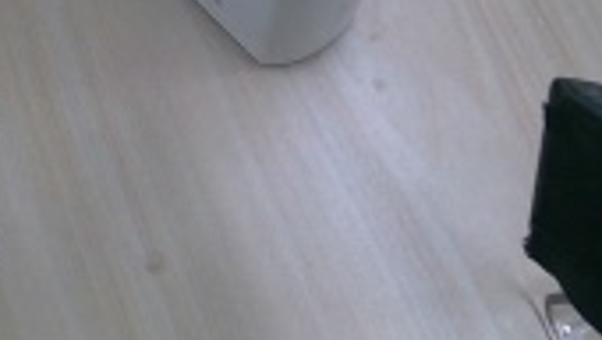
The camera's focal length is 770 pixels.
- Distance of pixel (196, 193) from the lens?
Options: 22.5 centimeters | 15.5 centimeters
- 22.5 centimeters
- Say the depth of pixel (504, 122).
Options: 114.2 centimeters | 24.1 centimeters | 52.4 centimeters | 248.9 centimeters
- 24.1 centimeters
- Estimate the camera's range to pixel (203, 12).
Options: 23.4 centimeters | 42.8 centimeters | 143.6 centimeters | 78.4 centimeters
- 23.4 centimeters
